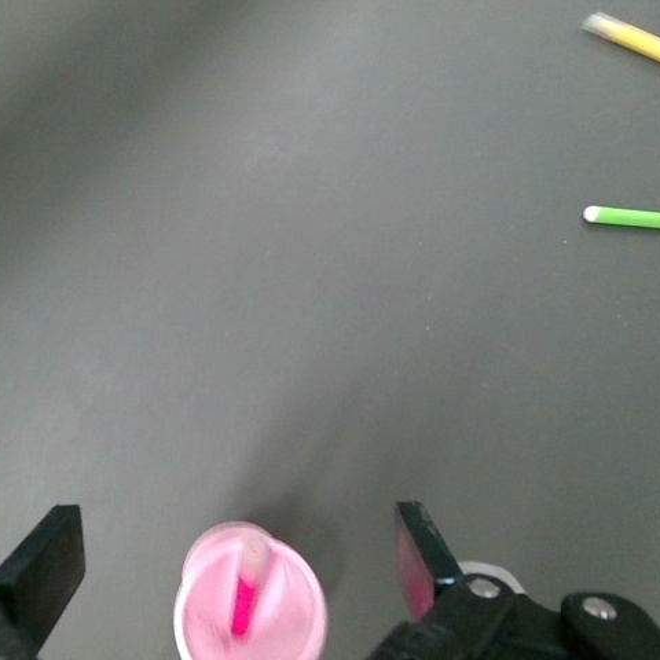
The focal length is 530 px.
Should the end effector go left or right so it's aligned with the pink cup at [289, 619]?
right

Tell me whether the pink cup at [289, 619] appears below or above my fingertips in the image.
below

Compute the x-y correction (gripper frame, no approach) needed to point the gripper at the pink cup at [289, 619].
0.8 inches right, then 5.6 inches down

